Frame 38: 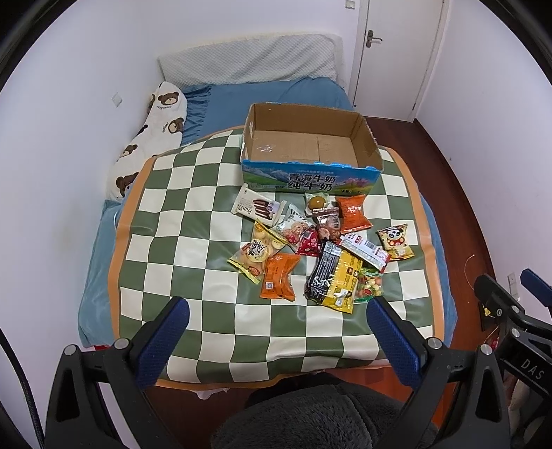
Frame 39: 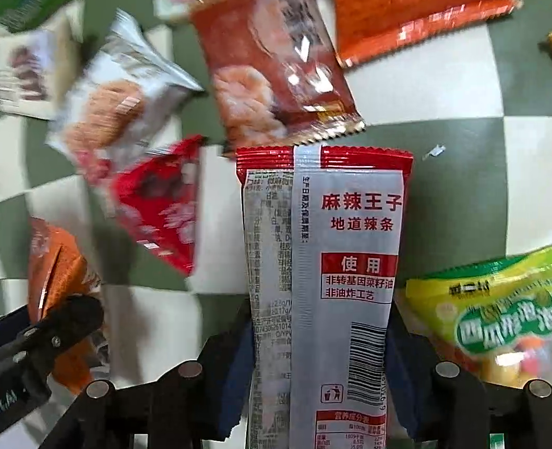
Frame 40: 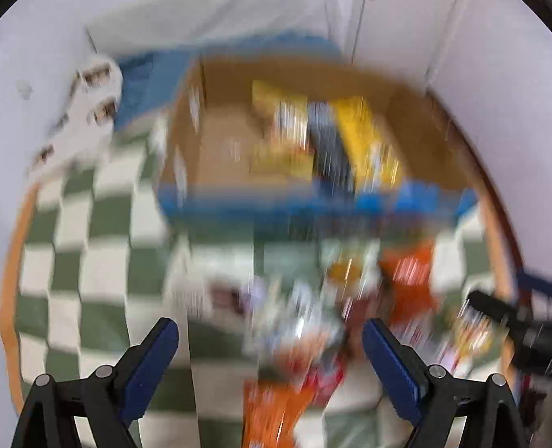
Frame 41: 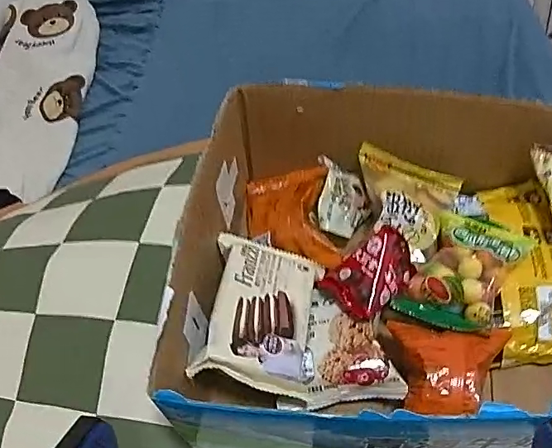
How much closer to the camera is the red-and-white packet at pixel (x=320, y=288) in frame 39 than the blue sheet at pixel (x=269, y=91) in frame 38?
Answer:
125.7 cm
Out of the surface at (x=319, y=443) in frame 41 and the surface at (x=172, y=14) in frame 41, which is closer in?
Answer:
the surface at (x=319, y=443) in frame 41
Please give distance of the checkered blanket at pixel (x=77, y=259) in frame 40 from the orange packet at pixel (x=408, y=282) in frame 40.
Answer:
42.0 cm
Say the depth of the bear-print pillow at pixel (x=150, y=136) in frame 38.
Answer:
106.7 cm
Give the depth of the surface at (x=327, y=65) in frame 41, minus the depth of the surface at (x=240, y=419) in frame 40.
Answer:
88.7 cm
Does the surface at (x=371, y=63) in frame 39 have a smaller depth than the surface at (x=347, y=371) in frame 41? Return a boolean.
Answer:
true
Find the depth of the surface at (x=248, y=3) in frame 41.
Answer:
130.9 cm
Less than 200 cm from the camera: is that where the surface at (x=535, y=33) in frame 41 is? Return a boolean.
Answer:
true
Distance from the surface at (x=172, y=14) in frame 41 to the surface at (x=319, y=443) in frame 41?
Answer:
133.7 cm
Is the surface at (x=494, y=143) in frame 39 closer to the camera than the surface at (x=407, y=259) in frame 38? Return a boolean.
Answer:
true
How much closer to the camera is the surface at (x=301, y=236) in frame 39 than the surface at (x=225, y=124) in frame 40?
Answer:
24.9 cm
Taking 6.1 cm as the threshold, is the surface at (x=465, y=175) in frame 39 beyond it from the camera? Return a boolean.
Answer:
true
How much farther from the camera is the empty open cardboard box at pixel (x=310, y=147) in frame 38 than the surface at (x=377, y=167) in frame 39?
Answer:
47.3 cm
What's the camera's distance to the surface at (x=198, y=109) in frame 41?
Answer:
107.3 cm
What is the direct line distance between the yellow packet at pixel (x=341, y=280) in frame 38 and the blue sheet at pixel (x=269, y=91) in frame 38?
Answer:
144.6 cm
